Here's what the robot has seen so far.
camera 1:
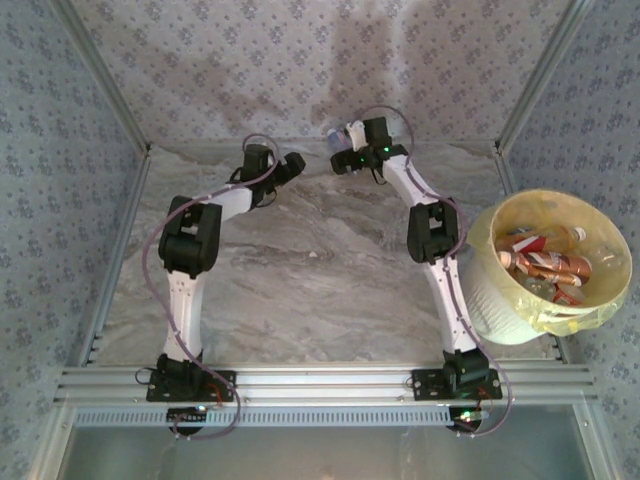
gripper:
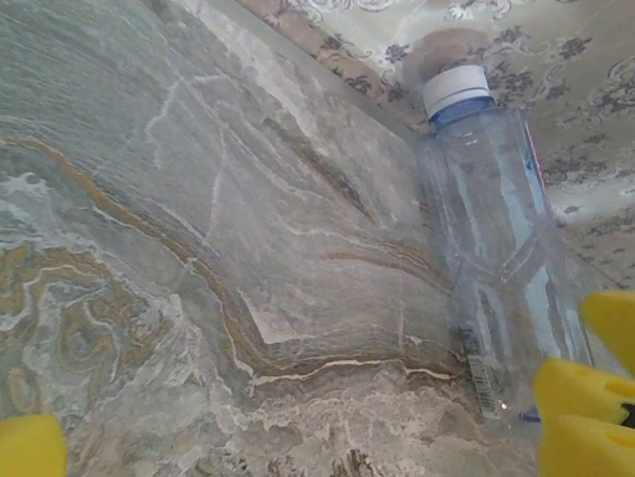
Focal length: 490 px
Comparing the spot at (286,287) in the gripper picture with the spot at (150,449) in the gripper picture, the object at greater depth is the spot at (286,287) in the gripper picture.
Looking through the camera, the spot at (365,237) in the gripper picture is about 222 millimetres away.
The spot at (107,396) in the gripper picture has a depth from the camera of 124 millimetres.
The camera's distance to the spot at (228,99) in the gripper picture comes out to 184 millimetres.
